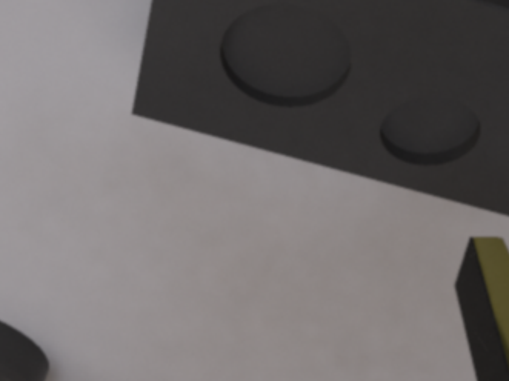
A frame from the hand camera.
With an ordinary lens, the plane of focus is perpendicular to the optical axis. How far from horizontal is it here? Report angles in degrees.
51

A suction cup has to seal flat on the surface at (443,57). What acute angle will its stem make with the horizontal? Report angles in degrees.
90

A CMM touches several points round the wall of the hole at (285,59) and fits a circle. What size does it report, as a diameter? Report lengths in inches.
1.1

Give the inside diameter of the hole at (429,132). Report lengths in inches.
0.9

